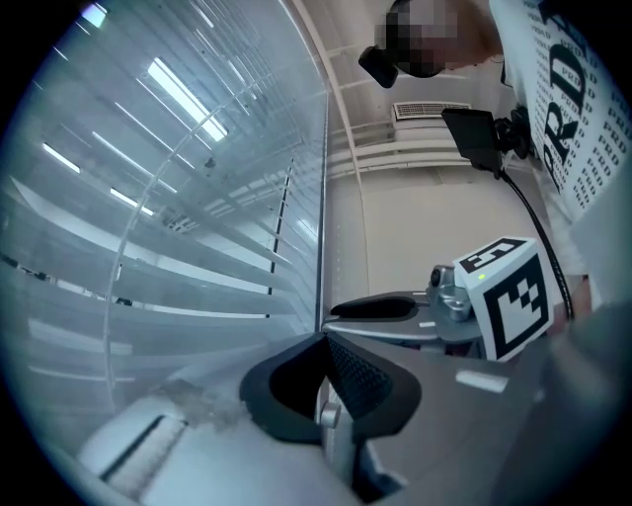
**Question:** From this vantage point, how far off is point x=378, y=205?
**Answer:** 1.83 meters.

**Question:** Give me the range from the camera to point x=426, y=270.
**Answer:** 1.35 meters.

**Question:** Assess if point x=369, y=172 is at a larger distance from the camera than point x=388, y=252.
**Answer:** Yes.

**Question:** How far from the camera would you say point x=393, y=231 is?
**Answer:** 1.63 meters.

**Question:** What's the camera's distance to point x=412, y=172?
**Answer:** 1.83 meters.

